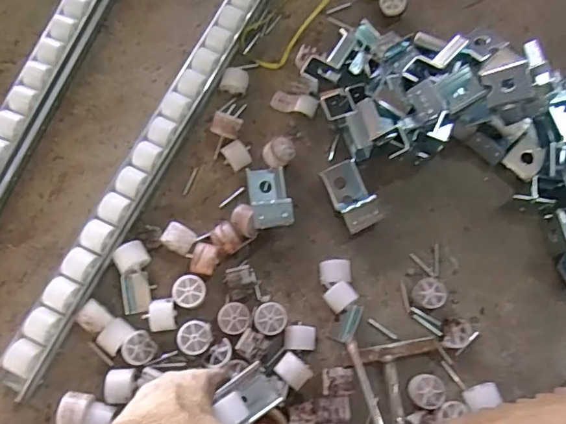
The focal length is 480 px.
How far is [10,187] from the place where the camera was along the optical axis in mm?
573

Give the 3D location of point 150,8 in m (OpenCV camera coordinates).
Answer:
(-0.183, -0.282, 0.663)

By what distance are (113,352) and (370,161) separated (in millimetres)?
371

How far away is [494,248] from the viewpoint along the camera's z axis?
22.89 inches

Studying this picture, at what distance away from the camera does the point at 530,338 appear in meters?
0.549

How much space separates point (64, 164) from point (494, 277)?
54.1 centimetres

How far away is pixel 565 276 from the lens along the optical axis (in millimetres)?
559

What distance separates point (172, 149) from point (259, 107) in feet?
0.417

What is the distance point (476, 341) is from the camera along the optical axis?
547mm

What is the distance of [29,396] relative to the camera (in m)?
0.501

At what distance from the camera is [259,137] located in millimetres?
612

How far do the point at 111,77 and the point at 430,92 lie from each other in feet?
1.328

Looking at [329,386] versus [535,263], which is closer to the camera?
[329,386]

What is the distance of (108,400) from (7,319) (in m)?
0.155

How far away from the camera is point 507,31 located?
0.676 metres

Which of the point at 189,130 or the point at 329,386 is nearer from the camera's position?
the point at 329,386

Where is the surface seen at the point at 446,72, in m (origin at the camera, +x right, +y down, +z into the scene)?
(0.203, -0.173, 0.592)

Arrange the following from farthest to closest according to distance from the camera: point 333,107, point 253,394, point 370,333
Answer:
point 333,107 → point 370,333 → point 253,394

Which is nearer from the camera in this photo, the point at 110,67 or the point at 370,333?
the point at 370,333

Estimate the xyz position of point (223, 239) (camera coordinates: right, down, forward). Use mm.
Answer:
(-67, 31, 538)

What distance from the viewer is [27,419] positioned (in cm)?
51.1

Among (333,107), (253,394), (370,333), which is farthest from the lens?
(333,107)

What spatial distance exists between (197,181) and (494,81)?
366 mm
